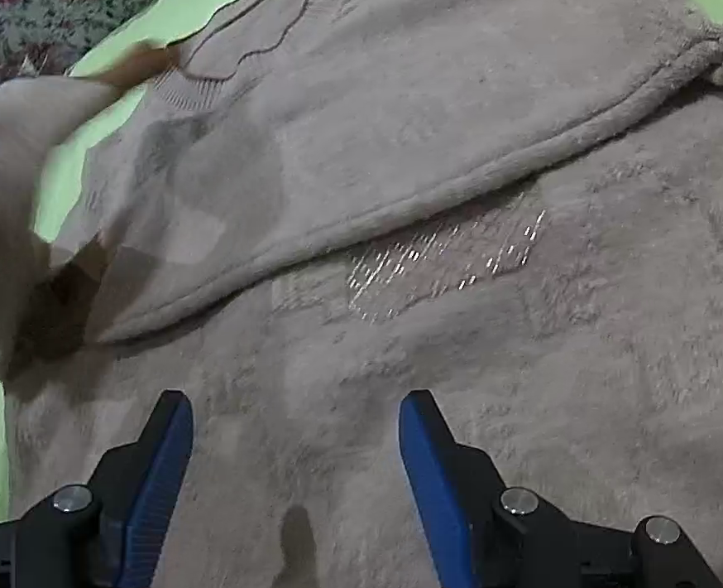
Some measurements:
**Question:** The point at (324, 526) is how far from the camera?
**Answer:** 14.9 centimetres

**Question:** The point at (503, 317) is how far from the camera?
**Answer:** 14.6 centimetres

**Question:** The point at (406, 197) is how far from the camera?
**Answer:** 17.5 centimetres

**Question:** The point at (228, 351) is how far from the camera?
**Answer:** 20.1 centimetres

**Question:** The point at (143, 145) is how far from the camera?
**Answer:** 32.3 centimetres

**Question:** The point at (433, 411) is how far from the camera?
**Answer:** 11.2 centimetres

